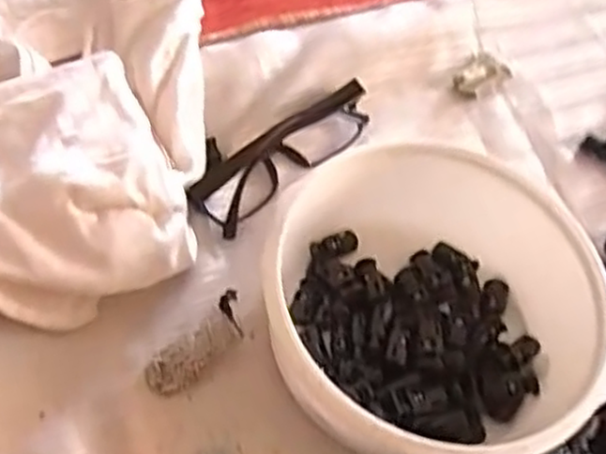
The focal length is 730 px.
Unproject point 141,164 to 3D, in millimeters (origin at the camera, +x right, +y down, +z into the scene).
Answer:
(-84, -32, 368)

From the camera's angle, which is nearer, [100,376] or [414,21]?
[100,376]

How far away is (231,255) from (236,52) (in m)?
0.148

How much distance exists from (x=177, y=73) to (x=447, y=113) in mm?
183

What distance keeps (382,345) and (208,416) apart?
0.315 ft

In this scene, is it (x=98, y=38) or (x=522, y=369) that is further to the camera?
(x=98, y=38)

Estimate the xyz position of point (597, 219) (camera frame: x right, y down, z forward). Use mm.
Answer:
(178, -5, 481)

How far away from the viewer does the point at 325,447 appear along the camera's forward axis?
0.379 m

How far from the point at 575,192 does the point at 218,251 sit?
0.231 meters

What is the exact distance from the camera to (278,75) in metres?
0.477

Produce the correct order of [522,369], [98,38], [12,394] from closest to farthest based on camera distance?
[12,394] < [522,369] < [98,38]

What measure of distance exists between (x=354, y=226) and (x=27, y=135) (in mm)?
200

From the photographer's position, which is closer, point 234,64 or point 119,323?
point 119,323

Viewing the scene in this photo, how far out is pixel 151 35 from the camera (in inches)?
18.16

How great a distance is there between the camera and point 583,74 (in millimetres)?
541

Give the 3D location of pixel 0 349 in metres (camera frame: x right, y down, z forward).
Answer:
(-0.161, 0.065, 0.371)

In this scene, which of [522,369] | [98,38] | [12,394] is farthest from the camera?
[98,38]

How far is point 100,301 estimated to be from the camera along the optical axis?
0.393 meters

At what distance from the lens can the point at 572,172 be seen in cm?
49.6

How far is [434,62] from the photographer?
1.679 ft

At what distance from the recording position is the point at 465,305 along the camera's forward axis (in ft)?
1.355

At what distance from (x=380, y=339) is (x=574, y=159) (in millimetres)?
203

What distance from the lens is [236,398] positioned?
38.2 centimetres
